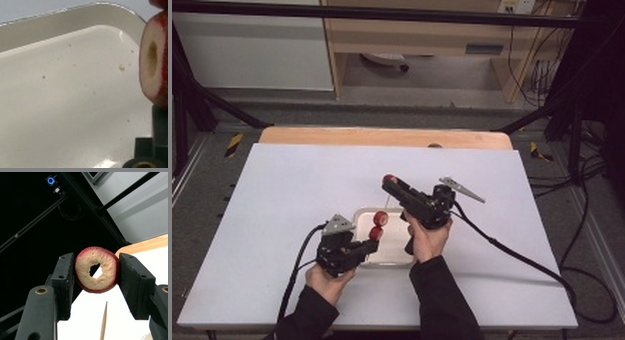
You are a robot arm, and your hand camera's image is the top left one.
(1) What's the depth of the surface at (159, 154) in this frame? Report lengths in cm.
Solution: Roughly 7 centimeters.
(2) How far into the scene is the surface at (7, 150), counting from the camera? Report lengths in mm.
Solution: Roughly 167 millimeters from the viewpoint.
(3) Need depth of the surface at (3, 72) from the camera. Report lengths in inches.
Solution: I'd estimate 8 inches.
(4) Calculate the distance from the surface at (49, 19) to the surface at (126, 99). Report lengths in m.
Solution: It comes to 0.08 meters.
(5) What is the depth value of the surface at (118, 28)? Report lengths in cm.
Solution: It's about 24 centimeters away.
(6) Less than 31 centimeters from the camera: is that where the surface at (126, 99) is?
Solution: Yes
